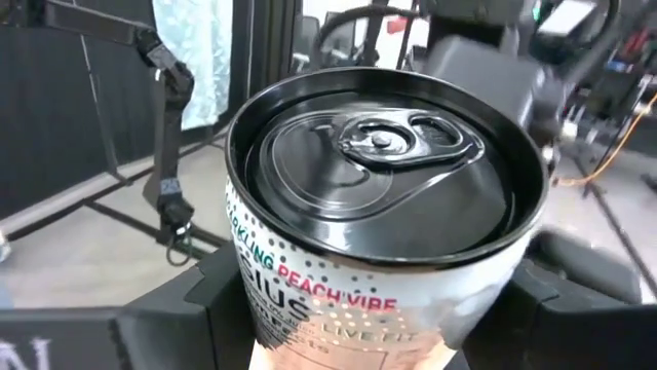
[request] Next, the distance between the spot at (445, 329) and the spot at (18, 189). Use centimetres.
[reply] 269.2
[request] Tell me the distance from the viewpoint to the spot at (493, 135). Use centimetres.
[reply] 8.3
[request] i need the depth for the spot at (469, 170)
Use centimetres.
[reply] 7.4
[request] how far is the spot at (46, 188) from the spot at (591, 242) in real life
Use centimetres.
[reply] 389.7
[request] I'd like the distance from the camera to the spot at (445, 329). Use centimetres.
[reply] 6.2
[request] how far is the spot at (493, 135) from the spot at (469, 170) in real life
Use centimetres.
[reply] 1.6
